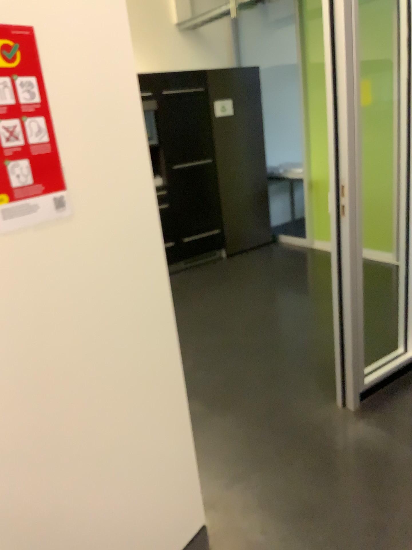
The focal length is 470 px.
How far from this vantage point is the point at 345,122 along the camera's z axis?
1.87m

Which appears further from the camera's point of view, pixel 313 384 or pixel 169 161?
pixel 169 161

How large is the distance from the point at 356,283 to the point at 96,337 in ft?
4.30

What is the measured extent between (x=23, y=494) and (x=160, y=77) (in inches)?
155

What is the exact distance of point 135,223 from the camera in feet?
4.29

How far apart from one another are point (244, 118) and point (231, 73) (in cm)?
45

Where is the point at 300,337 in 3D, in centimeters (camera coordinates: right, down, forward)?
(63, 45, 308)

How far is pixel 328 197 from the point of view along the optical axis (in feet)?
13.3

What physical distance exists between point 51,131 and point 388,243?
3702 mm

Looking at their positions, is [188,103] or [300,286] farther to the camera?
[188,103]

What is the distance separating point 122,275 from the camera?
1.29m

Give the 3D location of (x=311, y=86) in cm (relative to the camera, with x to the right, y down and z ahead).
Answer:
(103, -177, 453)

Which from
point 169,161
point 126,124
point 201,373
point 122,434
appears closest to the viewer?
point 126,124

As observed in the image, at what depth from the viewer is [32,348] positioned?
109 centimetres

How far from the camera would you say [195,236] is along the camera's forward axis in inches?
187

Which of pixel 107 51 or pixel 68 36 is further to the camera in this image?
pixel 107 51

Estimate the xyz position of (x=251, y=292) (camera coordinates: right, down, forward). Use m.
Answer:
(0.40, 0.20, 4.01)

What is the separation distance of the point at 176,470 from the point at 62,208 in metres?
0.97

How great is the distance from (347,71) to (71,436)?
162cm

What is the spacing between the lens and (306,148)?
4.77m

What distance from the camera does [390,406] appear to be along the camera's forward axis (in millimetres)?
2268

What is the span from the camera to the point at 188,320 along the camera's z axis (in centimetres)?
357

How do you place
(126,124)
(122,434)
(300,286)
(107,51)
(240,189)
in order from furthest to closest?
(240,189) → (300,286) → (122,434) → (126,124) → (107,51)
